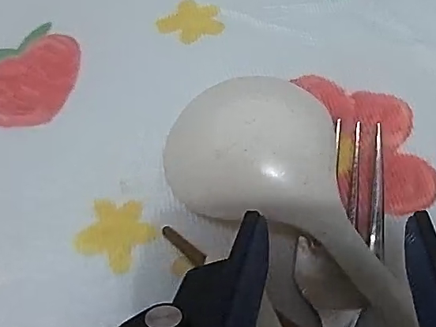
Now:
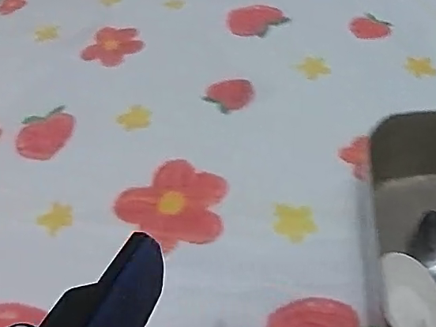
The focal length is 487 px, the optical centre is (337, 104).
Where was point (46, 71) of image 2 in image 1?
out of view
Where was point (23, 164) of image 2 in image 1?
out of view
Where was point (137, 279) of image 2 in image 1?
on the gripper
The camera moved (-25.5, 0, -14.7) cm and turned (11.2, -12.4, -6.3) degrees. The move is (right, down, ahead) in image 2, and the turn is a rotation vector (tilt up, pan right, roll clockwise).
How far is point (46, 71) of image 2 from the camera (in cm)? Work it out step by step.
In image 1: out of view, so can't triangulate
Depth by eye ≈ 35.9 cm
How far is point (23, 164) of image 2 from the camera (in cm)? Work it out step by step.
In image 1: out of view, so can't triangulate
Depth by eye ≈ 28.5 cm
